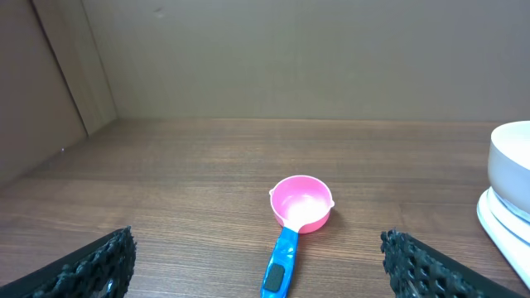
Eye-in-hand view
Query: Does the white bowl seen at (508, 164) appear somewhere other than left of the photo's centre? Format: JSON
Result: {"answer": "yes"}
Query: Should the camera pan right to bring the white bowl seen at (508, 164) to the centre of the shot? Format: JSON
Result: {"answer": "yes"}
